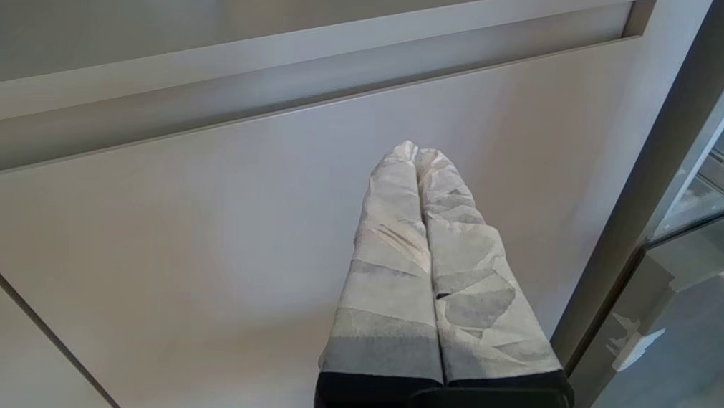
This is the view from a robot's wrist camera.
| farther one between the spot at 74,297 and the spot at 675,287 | The spot at 675,287 |
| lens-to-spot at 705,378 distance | 1138 mm |
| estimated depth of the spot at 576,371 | 750 mm |
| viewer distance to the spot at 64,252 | 293 mm |
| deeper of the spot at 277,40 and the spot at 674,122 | The spot at 674,122 |
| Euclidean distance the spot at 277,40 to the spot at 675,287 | 507 mm |
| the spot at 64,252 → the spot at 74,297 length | 43 mm |
